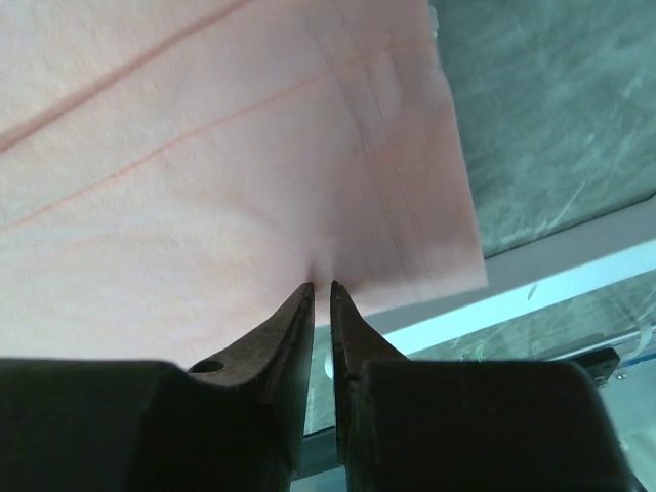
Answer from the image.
- distance camera to the surface at (354, 24): 0.10 meters
- camera range to the surface at (241, 354): 0.09 meters
- depth at the surface at (157, 315): 0.16 meters
